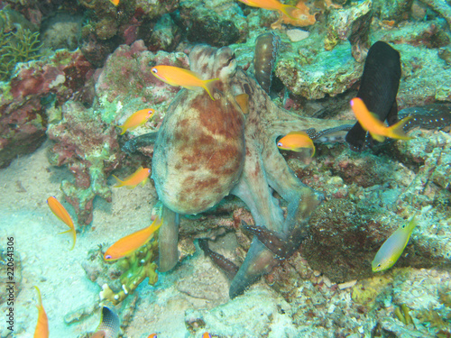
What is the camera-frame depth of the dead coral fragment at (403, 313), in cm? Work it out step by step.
Edge pixels: (400, 305), (407, 325)
Actual span parallel to the image plane ≈ 22.3 cm
Span in pixels = √((407 − 400)² + (325 − 305)²) = 21 px
Focal length ≈ 250 px
Depth = focal length × actual span / span in pixels = 250 × 22.3 / 21 = 265.5 cm
